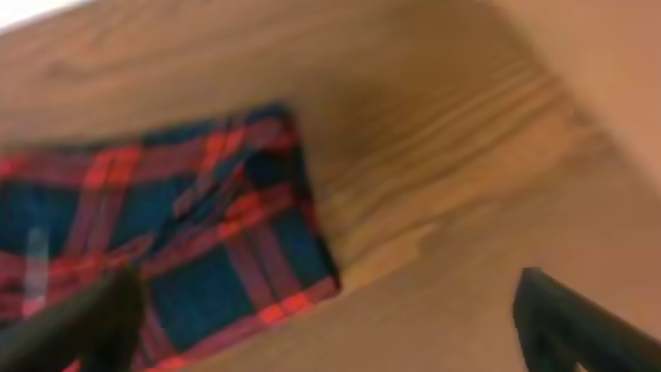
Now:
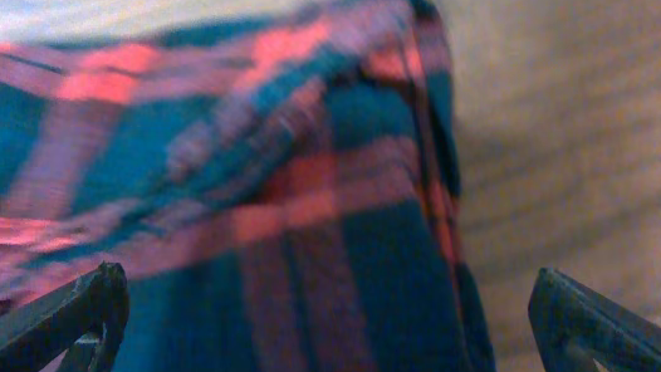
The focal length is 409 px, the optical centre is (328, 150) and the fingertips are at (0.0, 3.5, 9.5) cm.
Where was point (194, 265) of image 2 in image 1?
[202, 254]
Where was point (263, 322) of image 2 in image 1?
[242, 269]
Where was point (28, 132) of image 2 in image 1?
[70, 206]
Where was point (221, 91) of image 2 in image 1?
[191, 170]
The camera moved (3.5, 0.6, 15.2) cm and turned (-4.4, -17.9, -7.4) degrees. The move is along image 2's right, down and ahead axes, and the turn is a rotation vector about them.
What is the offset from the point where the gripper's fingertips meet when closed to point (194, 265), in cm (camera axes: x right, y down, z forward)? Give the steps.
Match in image 1: (202, 254)
Lens distortion: small
Without the rotation = (202, 254) rotated by (4.4, 17.9, 7.4) degrees = (325, 209)
Parallax in x = 325 - 194 = 131 px
Pixels from centre = 325 - 328 = -3 px
Depth = (focal length * move right - pixels from centre * move ahead) / parallax = (409 * 3.5 - (-3) * 15.2) / 131 = (1431.5 - (-45.6)) / 131 = 1477.1 / 131 = 11.3 cm
Right of the camera = (x - centre x) * depth / focal length = (194 - 328) * 11.3 / 409 = -3.7 cm
Down from the camera = (y - centre y) * depth / focal length = (265 - 150) * 11.3 / 409 = 3.2 cm
Offset = (right, down, depth) - fingertips = (-3.7, 3.2, 11.3) - (0.0, 3.5, 9.5) = (-3.7, -0.3, 1.8) cm
Between the fingers? no
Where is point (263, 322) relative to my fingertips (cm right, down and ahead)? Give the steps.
Match in image 1: (242, 269)
Lens distortion: small
Without the rotation = (242, 269) rotated by (4.4, 17.9, 7.4) degrees = (359, 230)
Parallax in x = 359 - 263 = 96 px
Pixels from centre = 359 - 328 = 31 px
Depth = (focal length * move right - pixels from centre * move ahead) / parallax = (409 * 3.5 - 31 * 15.2) / 96 = (1431.5 - 471.2) / 96 = 960.3 / 96 = 10.0 cm
Right of the camera = (x - centre x) * depth / focal length = (263 - 328) * 10.0 / 409 = -1.6 cm
Down from the camera = (y - centre y) * depth / focal length = (322 - 150) * 10.0 / 409 = 4.2 cm
Offset = (right, down, depth) - fingertips = (-1.6, 4.2, 10.0) - (0.0, 3.5, 9.5) = (-1.6, 0.7, 0.5) cm
Between the fingers? yes
